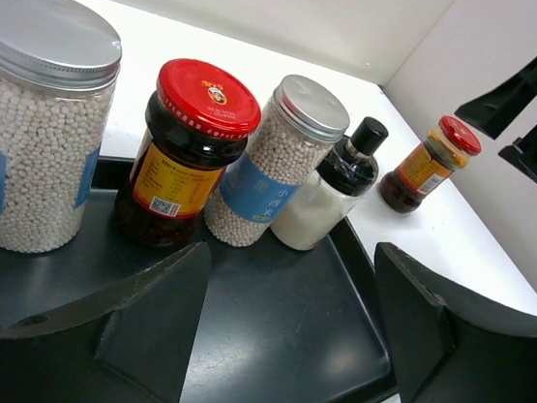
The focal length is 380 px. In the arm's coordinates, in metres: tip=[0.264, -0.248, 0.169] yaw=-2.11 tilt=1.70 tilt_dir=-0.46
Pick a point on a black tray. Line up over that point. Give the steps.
Black tray: pixel (291, 358)
Spot straight below the gripper: (166, 390)
Error right in the picture: about 0.090 m
Error up in the picture: about 0.044 m
Picture right, in the arm's axes = (cos(yaw), sin(yaw)) = (cos(-2.11), sin(-2.11)) = (-0.513, -0.858)
Picture up, in the arm's axes = (-sin(yaw), cos(yaw)) = (0.858, -0.513)
Move = error right * picture right + error up * picture up = 0.090 * (-0.513, -0.858) + 0.044 * (0.858, -0.513) = (-0.008, -0.100) m
New position = tip + move = (0.264, -0.248) + (-0.008, -0.100) = (0.256, -0.348) m
Distance to move = sqrt((-0.008)^2 + (-0.100)^2) = 0.100 m
Lined up to begin with (within 0.02 m)? 0.100 >= 0.02, so no
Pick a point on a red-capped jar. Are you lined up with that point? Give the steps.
Red-capped jar: pixel (203, 113)
Spot straight below the gripper: (166, 390)
Error right in the picture: about -0.049 m, ignoring height (the point only appears right of the landing spot because of the viewpoint)
Error up in the picture: about 0.093 m
Picture right, in the arm's axes = (cos(yaw), sin(yaw)) = (cos(-2.11), sin(-2.11)) = (-0.513, -0.858)
Picture up, in the arm's axes = (-sin(yaw), cos(yaw)) = (0.858, -0.513)
Move = error right * picture right + error up * picture up = -0.049 * (-0.513, -0.858) + 0.093 * (0.858, -0.513) = (0.105, -0.006) m
New position = tip + move = (0.264, -0.248) + (0.105, -0.006) = (0.369, -0.254) m
Distance to move = sqrt(0.105^2 + (-0.006)^2) = 0.105 m
Lined up (within 0.02 m)? 0.105 >= 0.02, so no
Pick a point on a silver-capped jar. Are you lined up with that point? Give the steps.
Silver-capped jar: pixel (59, 47)
Spot straight below the gripper: (166, 390)
Error right in the picture: about -0.116 m
Error up in the picture: about 0.068 m
Picture right, in the arm's axes = (cos(yaw), sin(yaw)) = (cos(-2.11), sin(-2.11)) = (-0.513, -0.858)
Picture up, in the arm's axes = (-sin(yaw), cos(yaw)) = (0.858, -0.513)
Move = error right * picture right + error up * picture up = -0.116 * (-0.513, -0.858) + 0.068 * (0.858, -0.513) = (0.118, 0.065) m
New position = tip + move = (0.264, -0.248) + (0.118, 0.065) = (0.382, -0.183) m
Distance to move = sqrt(0.118^2 + 0.065^2) = 0.135 m
Lined up (within 0.02 m)? 0.135 >= 0.02, so no
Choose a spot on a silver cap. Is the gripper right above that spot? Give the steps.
Silver cap: pixel (306, 104)
Spot straight below the gripper: (166, 390)
Error right in the picture: about 0.010 m
Error up in the picture: about 0.138 m
Picture right, in the arm's axes = (cos(yaw), sin(yaw)) = (cos(-2.11), sin(-2.11)) = (-0.513, -0.858)
Picture up, in the arm's axes = (-sin(yaw), cos(yaw)) = (0.858, -0.513)
Move = error right * picture right + error up * picture up = 0.010 * (-0.513, -0.858) + 0.138 * (0.858, -0.513) = (0.113, -0.079) m
New position = tip + move = (0.264, -0.248) + (0.113, -0.079) = (0.377, -0.327) m
Distance to move = sqrt(0.113^2 + (-0.079)^2) = 0.138 m
Lined up (within 0.02 m)? 0.138 >= 0.02, so no
